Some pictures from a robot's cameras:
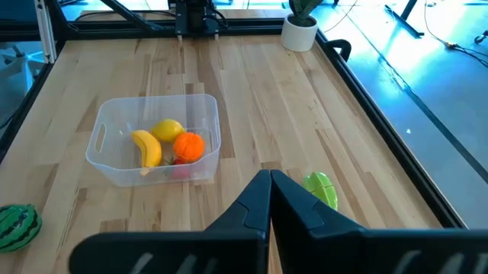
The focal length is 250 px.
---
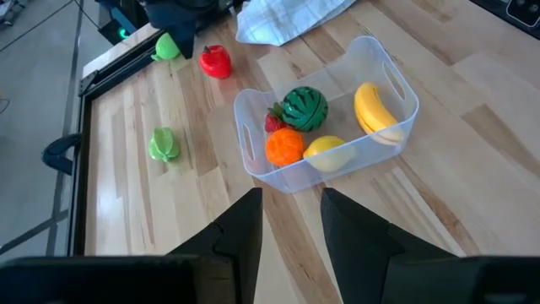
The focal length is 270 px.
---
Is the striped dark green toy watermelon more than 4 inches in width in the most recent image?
no
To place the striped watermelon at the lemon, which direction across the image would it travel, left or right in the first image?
right
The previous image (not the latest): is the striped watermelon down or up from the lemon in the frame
down
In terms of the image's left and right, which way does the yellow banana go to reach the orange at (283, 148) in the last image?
left
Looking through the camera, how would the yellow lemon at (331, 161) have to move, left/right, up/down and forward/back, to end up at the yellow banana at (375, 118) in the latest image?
right by 2.2 inches, then up by 2.0 inches, then forward by 0.6 inches
